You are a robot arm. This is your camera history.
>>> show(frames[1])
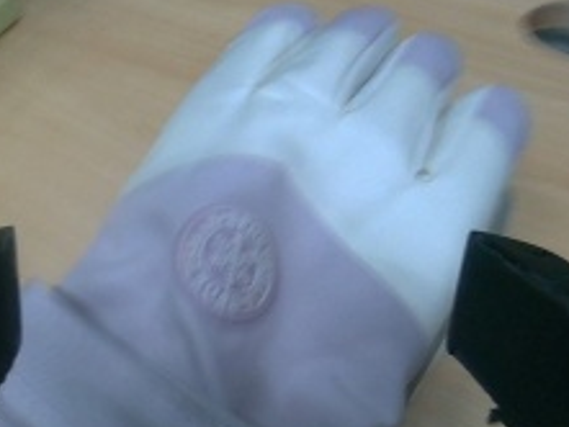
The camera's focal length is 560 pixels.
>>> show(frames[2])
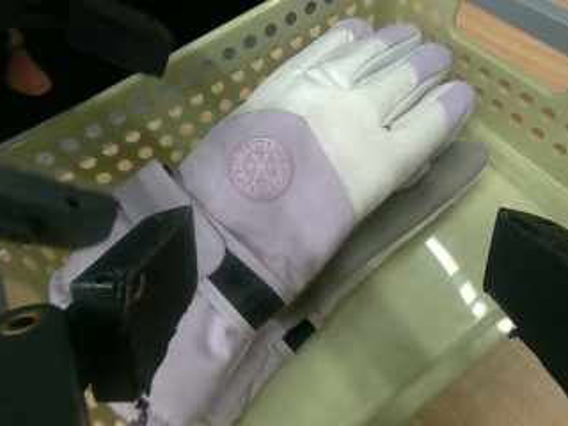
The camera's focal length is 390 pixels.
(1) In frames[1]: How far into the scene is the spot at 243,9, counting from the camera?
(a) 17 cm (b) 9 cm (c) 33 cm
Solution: (c) 33 cm
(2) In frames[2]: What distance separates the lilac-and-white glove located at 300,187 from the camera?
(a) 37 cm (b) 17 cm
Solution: (b) 17 cm
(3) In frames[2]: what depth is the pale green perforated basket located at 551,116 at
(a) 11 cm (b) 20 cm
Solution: (b) 20 cm
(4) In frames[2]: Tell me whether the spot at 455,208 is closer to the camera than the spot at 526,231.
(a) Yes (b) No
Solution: (b) No
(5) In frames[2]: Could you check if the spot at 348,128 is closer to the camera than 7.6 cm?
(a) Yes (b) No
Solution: (b) No
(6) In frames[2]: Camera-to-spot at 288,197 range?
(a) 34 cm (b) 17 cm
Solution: (b) 17 cm
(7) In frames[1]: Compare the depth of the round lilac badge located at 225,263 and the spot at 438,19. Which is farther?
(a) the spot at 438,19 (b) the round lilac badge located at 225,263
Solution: (a) the spot at 438,19
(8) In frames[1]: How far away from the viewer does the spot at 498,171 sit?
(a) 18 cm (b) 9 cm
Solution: (a) 18 cm
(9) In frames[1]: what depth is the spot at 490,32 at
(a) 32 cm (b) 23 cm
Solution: (a) 32 cm
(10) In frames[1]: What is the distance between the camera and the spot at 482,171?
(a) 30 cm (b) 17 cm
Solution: (b) 17 cm
